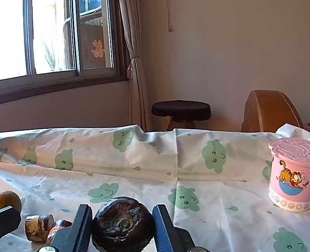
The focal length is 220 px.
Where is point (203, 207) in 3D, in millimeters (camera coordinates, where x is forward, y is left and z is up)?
(280, -70, -109)

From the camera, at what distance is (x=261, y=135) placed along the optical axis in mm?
403

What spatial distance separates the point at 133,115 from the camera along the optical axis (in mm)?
2435

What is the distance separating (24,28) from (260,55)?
87.06 inches

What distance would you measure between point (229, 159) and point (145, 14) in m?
2.549

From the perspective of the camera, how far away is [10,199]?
130mm

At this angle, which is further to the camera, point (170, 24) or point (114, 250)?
point (170, 24)

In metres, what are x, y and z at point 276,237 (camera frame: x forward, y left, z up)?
(0.208, -0.155, -0.126)

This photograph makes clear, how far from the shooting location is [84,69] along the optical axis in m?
1.905

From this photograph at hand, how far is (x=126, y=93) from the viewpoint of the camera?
2.406 metres

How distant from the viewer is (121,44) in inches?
90.26

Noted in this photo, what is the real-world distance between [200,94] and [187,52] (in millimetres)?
495

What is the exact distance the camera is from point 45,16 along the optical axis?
58.46 inches

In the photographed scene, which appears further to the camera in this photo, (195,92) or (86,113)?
(195,92)

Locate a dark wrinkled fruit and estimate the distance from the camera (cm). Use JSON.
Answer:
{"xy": [123, 226], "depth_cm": 10.1}

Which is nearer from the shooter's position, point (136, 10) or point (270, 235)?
point (270, 235)

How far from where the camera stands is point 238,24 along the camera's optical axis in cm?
206.6

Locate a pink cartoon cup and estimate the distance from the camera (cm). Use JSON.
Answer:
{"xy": [296, 179], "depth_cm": 24.2}

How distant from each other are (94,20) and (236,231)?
7.661 ft
